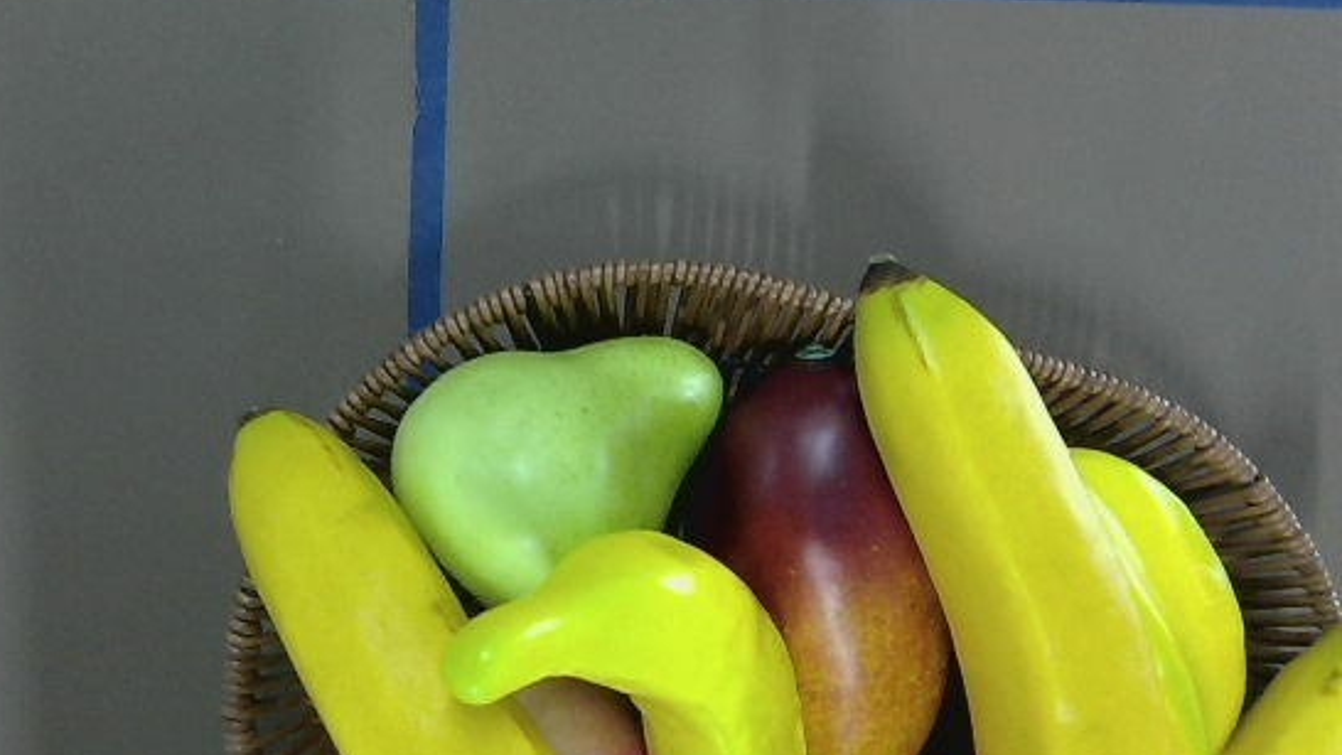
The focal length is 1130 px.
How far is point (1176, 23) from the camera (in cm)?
34.2
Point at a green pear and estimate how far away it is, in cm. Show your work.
Location: (544, 446)
Endpoints: (412, 520), (714, 366)
Span in the image = sqrt((714 - 412)^2 + (520 - 366)^2) = 339 px
True span: about 7.8 cm
Depth = focal length * true span / span in the image = 1130 * 7.8 / 339 = 26.0 cm
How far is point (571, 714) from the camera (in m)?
0.231
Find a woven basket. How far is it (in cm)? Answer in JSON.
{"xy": [581, 298], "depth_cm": 27.9}
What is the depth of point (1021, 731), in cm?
22.8
